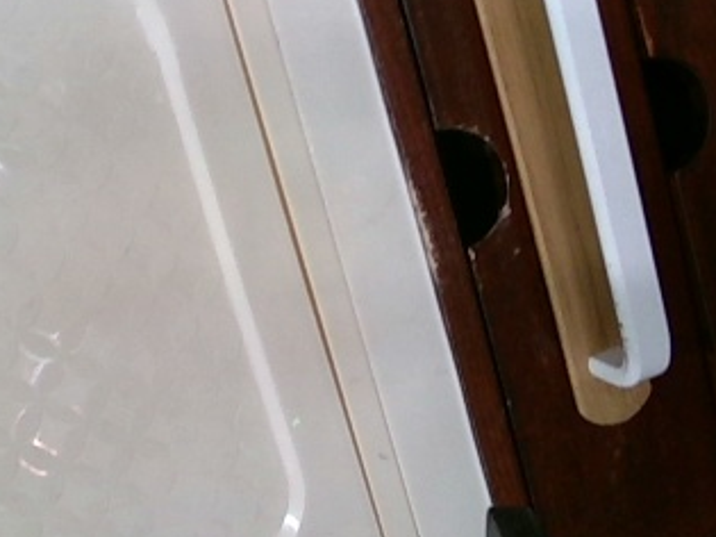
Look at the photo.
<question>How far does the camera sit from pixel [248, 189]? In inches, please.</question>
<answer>10.5 in</answer>
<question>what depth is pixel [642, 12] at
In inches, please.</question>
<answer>11.7 in</answer>
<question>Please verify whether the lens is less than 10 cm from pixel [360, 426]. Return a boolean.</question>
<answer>false</answer>
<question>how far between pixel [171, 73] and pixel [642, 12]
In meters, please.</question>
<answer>0.159 m</answer>
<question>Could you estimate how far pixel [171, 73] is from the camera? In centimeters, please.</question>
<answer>25.5 cm</answer>
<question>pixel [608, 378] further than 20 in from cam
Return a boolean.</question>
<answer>false</answer>
